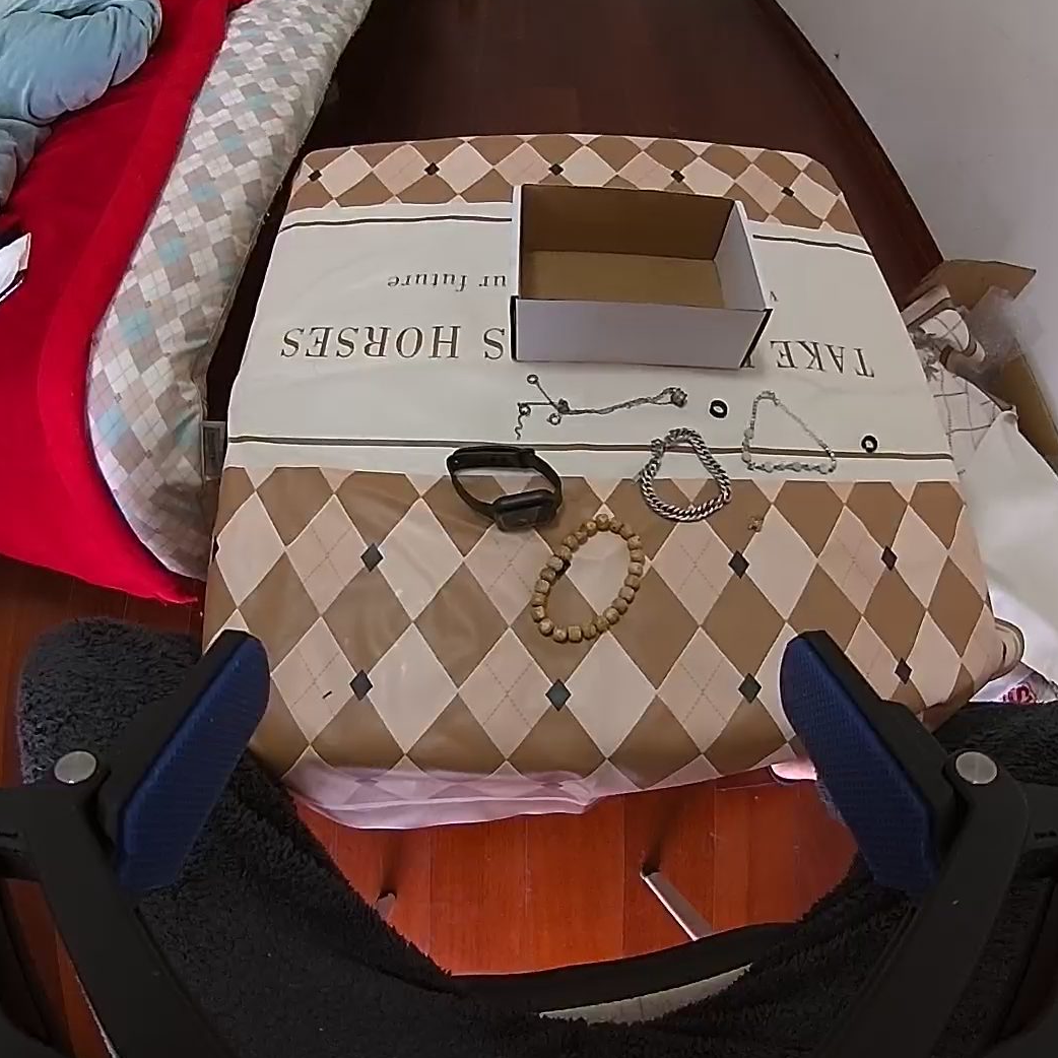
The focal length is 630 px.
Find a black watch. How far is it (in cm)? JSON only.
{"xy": [514, 513], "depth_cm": 39.8}
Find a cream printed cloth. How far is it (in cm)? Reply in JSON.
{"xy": [423, 701], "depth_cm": 35.3}
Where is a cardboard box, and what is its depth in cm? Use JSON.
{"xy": [615, 274], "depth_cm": 50.0}
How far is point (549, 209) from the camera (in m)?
0.471
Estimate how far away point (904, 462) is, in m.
0.427
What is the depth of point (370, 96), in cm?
135.8
